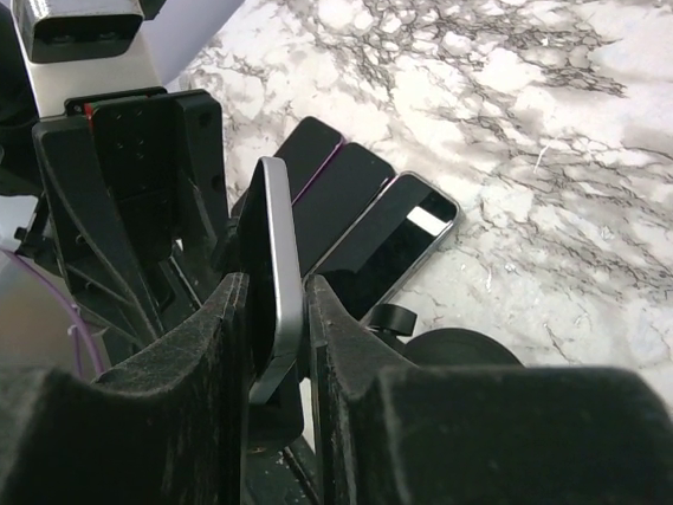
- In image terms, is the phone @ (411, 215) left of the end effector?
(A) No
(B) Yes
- (A)
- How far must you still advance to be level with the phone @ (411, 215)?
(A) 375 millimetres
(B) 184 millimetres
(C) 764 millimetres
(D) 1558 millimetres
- (B)
